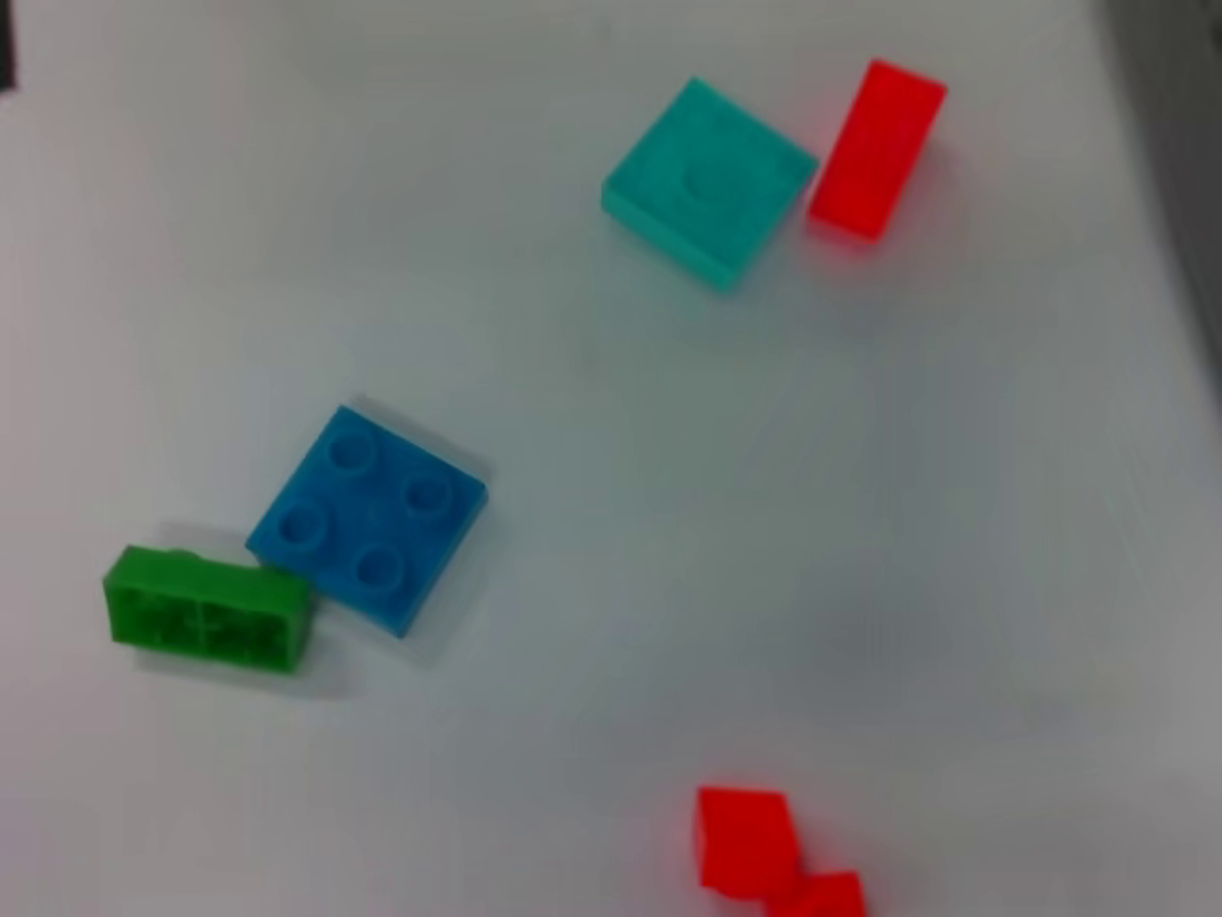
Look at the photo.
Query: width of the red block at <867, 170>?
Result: It measures about 1.5 cm.
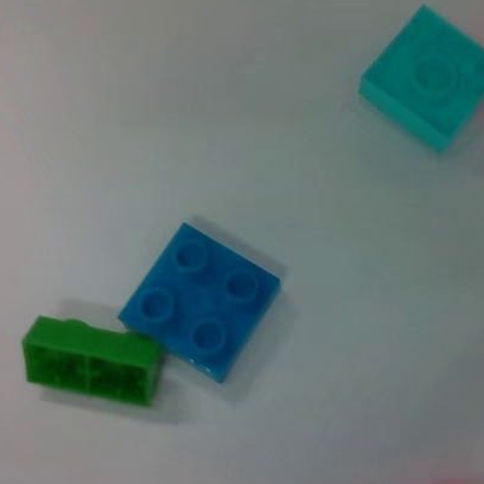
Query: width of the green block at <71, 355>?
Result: It measures about 1.7 cm.
